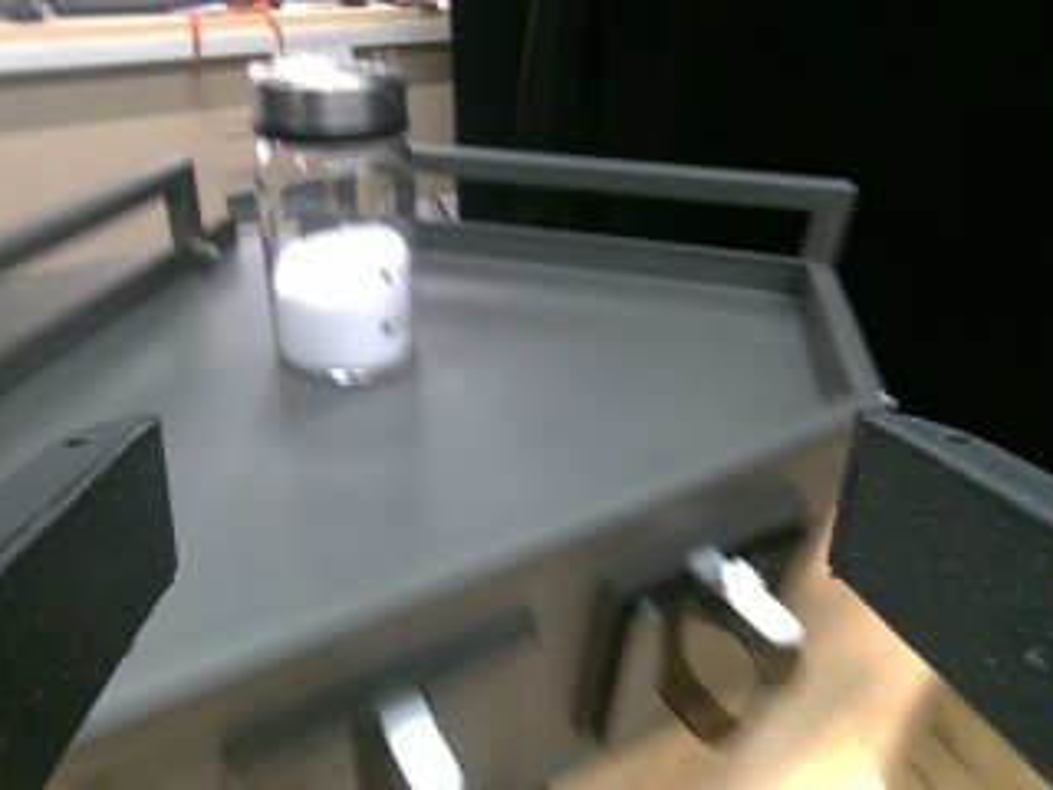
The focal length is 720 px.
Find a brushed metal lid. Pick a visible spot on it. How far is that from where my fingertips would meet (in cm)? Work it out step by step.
Where the fingertips would meet: pixel (485, 443), depth: about 11.4 cm
Brushed metal lid: pixel (324, 100), depth: about 25.8 cm
Ahead = object depth - fingertip depth = 25.8 - 11.4 = 14.4 cm
Right of the fingertips: about -4.6 cm
Down from the fingertips: about -11.4 cm
Straight-line distance = sqrt(ahead^2 + right^2 + down^2) = sqrt(14.4^2 + (-4.6)^2 + (-11.4)^2) = 18.9 cm
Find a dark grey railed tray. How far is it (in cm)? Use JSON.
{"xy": [310, 544], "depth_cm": 22.9}
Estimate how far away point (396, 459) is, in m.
0.26
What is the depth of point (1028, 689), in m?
0.07
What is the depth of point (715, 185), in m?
0.37
